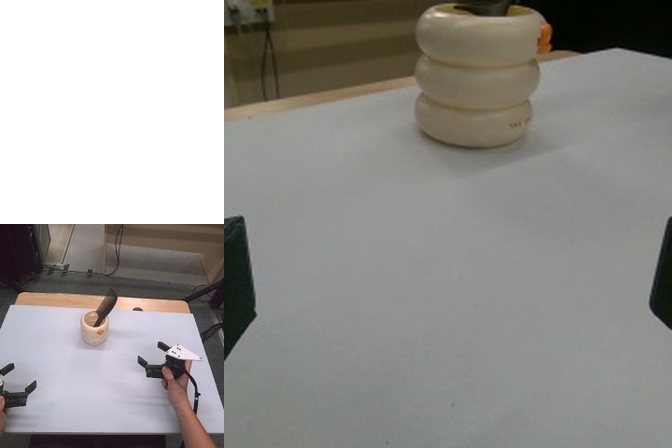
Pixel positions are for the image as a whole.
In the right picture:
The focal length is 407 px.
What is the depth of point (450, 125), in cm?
32.7
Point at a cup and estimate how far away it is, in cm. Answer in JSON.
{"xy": [478, 77], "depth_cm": 30.1}
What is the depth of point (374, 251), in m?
0.229
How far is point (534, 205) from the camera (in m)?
0.267
